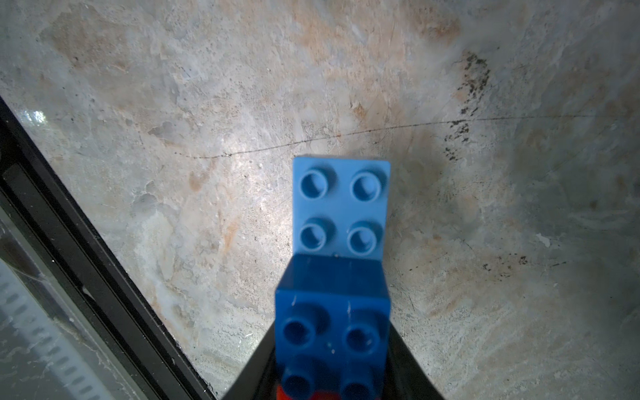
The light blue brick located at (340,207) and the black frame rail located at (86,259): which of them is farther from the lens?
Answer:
It would be the black frame rail.
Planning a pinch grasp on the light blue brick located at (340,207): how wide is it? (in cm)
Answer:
My estimate is 3.0 cm.
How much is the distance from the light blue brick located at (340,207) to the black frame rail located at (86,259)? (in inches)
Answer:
They're about 9.1 in apart.
